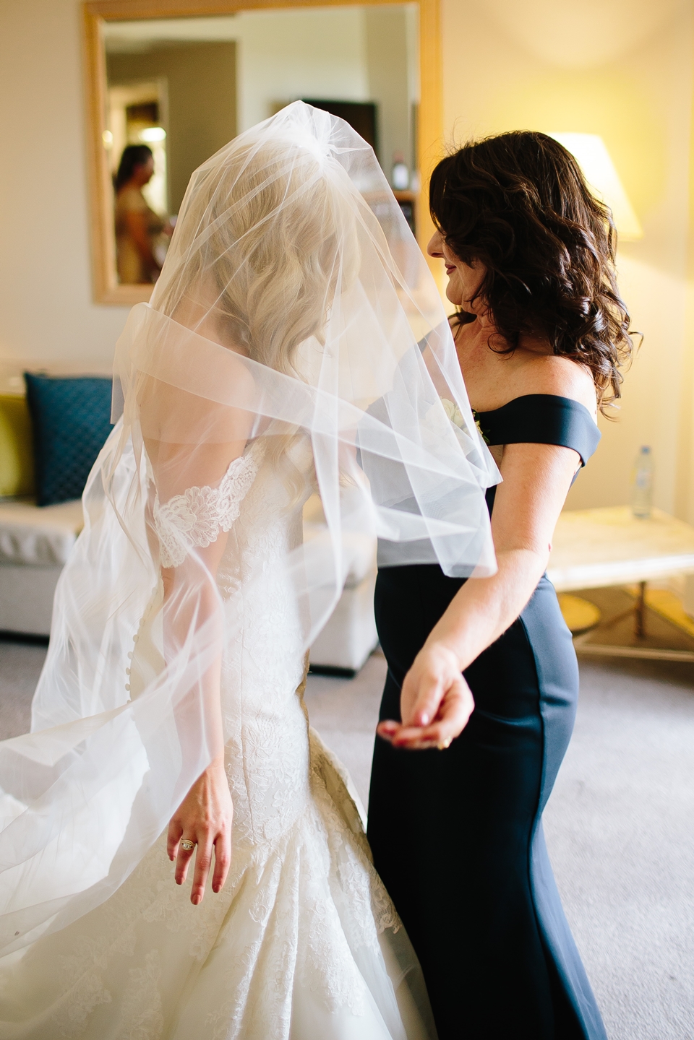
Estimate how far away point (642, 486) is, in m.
3.111
